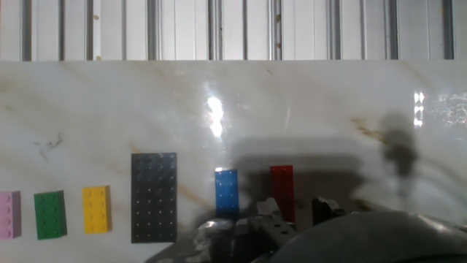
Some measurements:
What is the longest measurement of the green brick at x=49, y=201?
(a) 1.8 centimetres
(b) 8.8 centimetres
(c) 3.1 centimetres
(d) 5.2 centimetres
(c) 3.1 centimetres
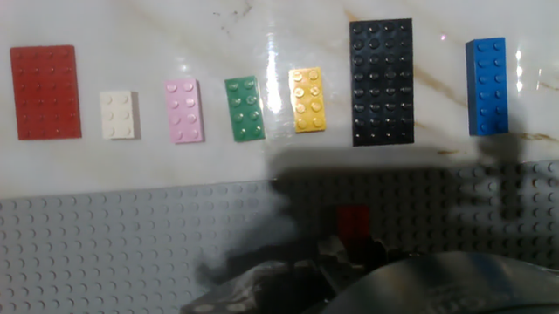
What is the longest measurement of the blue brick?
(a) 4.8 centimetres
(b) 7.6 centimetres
(a) 4.8 centimetres
